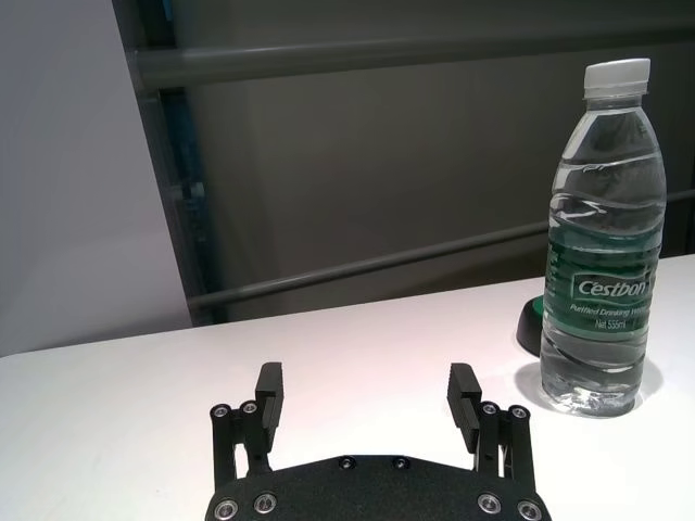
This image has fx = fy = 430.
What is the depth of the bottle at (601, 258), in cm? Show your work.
Actual span ≈ 22.7 cm
Endpoints: (584, 413), (624, 60)
Span in the image = √((624 - 584)² + (413 - 60)²) = 355 px
Distance from the camera = focal length × actual span / span in the image = 430 × 22.7 / 355 = 27.5 cm
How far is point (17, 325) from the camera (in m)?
0.470
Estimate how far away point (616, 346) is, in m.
0.272
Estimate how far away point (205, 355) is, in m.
0.432
